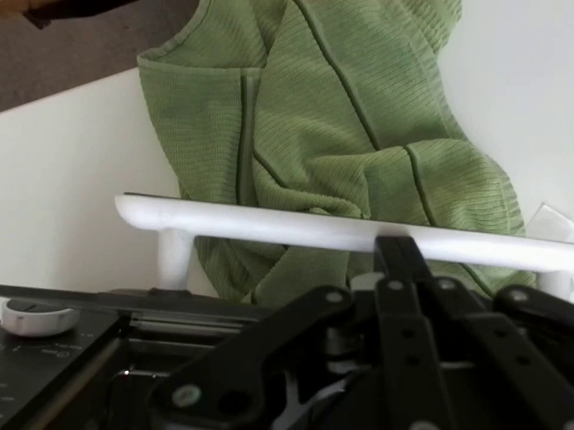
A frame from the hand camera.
distance from camera to the surface at x=400, y=279: 129 mm.
distance from camera to the surface at x=142, y=77: 315 mm.
distance from camera to the surface at x=103, y=28: 1138 mm.
